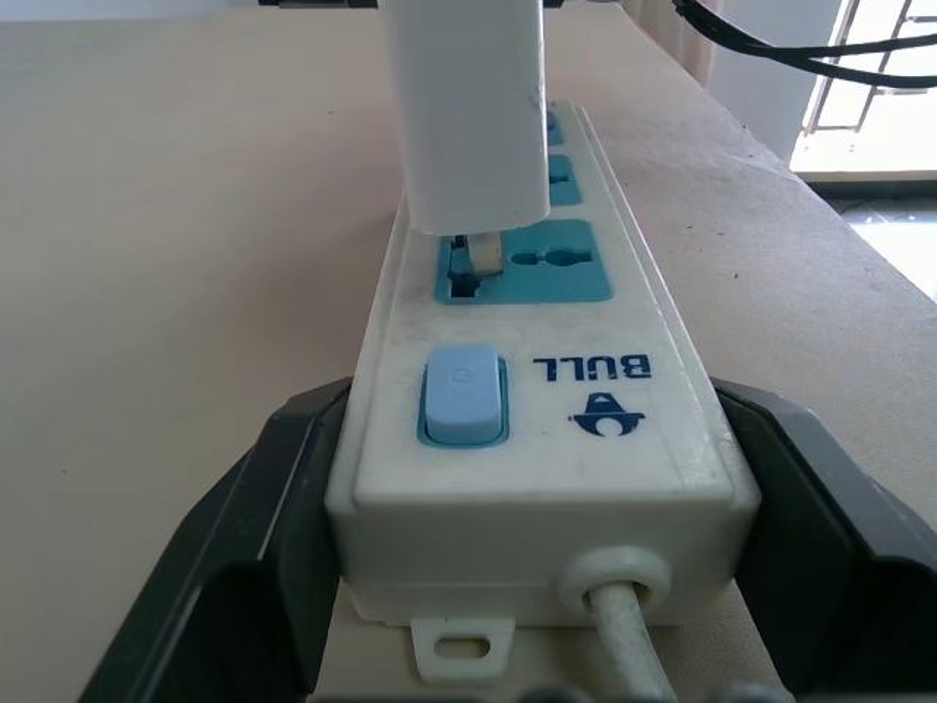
Camera directions only: what left/right, up/down and forward/back move takes the blue switch @ (464, 397) to the socket @ (523, 273)?

1.1 centimetres to the right / 2.3 centimetres up / 3.2 centimetres forward

To get the white charger @ (466, 110) to the socket @ (523, 273), which way does it have to go in the frame: down or up?

down

Does the blue switch @ (464, 397) measure less than 3 centimetres in width? Yes or no?

yes

